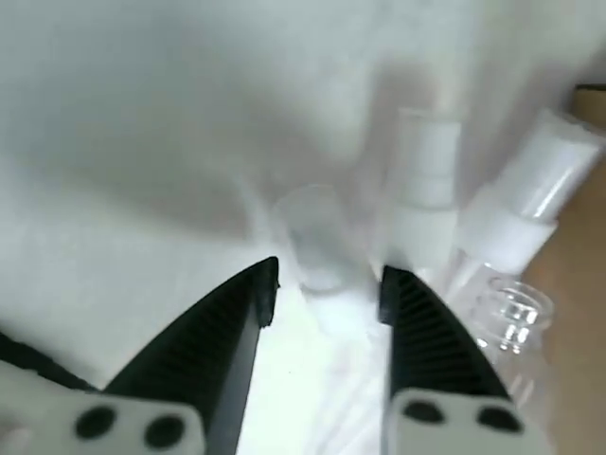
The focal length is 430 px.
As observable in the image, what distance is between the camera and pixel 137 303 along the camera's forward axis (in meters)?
0.140

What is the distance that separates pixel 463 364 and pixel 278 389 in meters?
0.090

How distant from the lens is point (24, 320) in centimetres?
13.8

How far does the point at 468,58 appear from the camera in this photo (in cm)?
12.4

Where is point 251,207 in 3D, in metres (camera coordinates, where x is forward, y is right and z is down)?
(0.133, -0.019, -0.006)

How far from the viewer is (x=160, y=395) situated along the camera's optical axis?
0.084 metres

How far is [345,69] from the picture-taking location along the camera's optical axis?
12.1 cm

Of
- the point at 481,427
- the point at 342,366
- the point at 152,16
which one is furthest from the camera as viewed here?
the point at 342,366

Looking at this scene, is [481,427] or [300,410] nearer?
[481,427]

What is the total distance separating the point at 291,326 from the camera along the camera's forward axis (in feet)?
0.502

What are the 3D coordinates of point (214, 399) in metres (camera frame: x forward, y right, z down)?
(0.086, -0.019, 0.034)

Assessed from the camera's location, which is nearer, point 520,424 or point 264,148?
point 520,424

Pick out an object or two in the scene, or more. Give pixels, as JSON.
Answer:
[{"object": "cardboard box", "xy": [593, 218]}]

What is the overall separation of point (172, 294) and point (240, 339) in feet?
0.149

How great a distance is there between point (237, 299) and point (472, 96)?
0.091 metres

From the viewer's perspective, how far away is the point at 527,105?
132mm

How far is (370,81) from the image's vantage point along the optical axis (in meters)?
0.123

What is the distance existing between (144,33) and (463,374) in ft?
0.374
